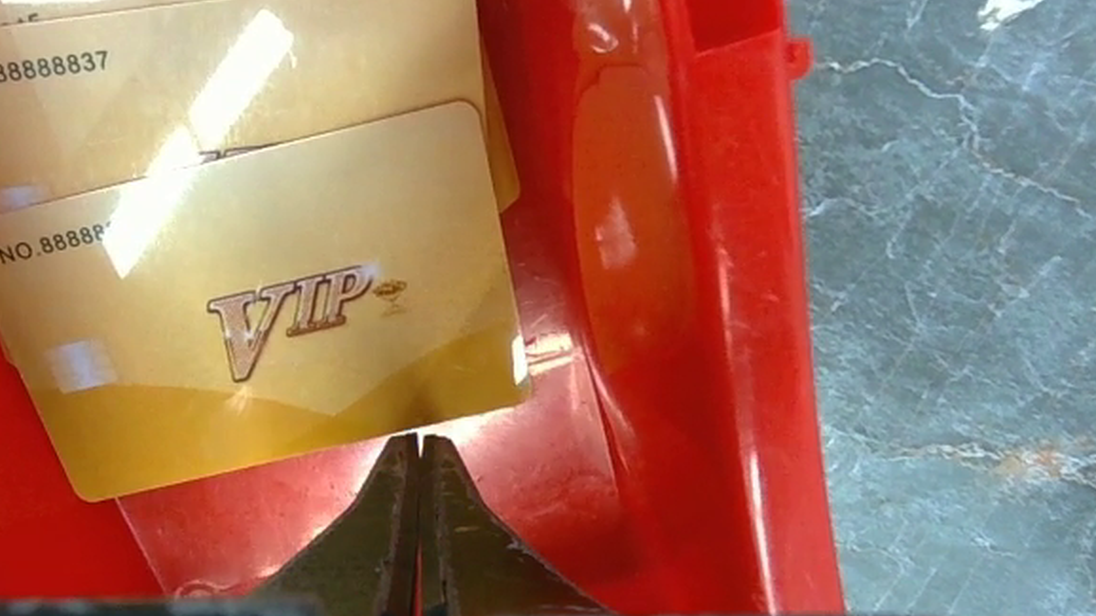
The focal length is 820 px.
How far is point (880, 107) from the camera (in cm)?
14.4
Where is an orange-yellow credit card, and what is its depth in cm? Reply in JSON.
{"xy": [255, 304], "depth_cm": 13.7}
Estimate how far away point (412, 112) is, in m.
0.125
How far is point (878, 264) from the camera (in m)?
0.155
